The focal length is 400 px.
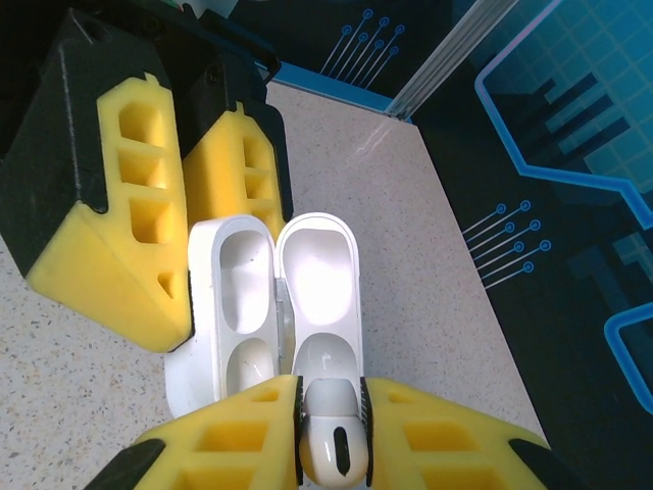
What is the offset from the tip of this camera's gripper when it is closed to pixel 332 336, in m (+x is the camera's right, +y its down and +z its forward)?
(0.000, -0.012, 0.009)

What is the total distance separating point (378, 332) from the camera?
52.3 centimetres

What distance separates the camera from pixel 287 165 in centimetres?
13.7

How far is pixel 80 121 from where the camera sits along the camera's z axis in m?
0.082

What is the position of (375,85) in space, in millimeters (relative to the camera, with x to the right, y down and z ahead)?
(100, -342, 831)

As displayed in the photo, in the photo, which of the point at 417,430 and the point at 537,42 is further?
the point at 537,42

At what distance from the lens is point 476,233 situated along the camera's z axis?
718 millimetres

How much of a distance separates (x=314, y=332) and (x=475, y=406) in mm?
530

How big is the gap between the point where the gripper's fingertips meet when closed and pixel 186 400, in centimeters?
3.7

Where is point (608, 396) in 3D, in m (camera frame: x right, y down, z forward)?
(0.379, 0.199, 0.534)

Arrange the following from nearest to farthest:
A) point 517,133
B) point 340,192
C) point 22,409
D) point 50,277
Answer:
point 50,277, point 22,409, point 340,192, point 517,133

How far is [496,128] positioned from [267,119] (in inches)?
26.59

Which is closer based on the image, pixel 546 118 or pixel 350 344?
pixel 350 344

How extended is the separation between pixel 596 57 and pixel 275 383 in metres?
0.706

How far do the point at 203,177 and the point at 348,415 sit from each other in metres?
0.082

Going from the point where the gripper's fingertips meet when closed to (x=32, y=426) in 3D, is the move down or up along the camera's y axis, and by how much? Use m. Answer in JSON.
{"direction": "down", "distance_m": 0.100}

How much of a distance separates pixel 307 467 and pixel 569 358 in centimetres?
62.1

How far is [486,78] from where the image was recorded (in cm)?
72.8

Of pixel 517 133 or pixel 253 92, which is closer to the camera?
pixel 253 92

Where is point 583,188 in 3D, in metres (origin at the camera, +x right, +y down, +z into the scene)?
(0.373, -0.089, 0.579)

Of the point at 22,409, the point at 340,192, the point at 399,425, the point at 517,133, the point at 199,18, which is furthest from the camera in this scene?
the point at 517,133

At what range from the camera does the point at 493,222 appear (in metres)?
0.693

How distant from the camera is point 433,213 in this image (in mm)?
720

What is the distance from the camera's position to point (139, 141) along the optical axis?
0.323 ft

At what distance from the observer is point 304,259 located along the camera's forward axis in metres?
0.108

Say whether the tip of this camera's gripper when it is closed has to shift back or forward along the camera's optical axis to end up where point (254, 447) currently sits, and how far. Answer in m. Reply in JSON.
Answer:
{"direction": "back", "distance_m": 0.021}

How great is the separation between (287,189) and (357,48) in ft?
2.311
